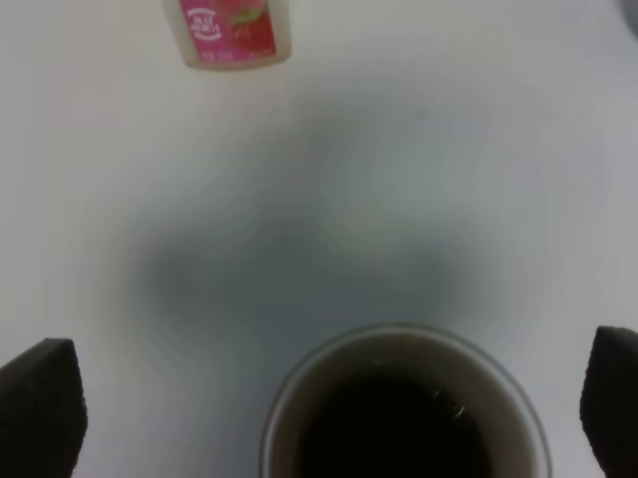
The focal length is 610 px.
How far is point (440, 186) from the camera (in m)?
0.30
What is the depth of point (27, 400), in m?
0.10
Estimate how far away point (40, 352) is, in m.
0.11
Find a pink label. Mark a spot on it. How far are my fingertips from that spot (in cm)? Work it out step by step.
Where the fingertips would meet: pixel (333, 390), depth ~ 12.0 cm
Pink label: pixel (224, 39), depth ~ 30.4 cm
Forward = object depth - fingertip depth = 30.4 - 12.0 = 18.4 cm
Right of the fingertips ~ -5.0 cm
Down from the fingertips ~ -13.0 cm
Total distance = sqrt(forward**2 + right**2 + down**2) = sqrt(18.4**2 + (-5.0)**2 + (-13.0)**2) = 23.1 cm
